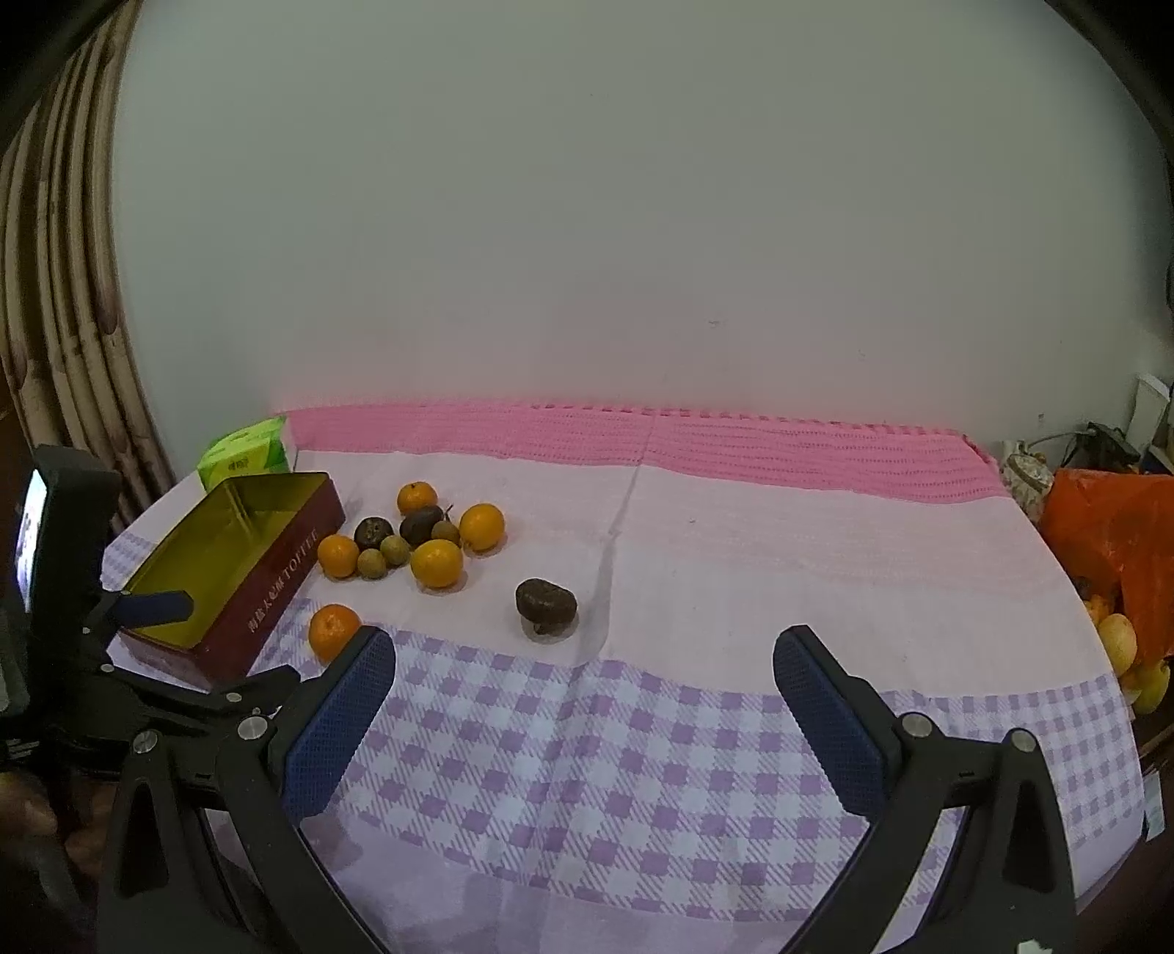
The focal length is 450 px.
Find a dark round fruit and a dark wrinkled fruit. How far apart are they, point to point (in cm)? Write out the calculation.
Dark round fruit: pixel (373, 528), depth ≈ 36.2 cm
Dark wrinkled fruit: pixel (544, 604), depth ≈ 27.5 cm
Difference across the image ≈ 16.3 cm
Depth difference = 36.2 − 27.5 = 8.7 cm
Total distance = √(difference across the image² + depth difference²) = √(16.3² + 8.7²) = 18.5 cm
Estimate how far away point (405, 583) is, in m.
0.330
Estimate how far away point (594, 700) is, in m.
0.228
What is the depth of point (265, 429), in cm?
46.7
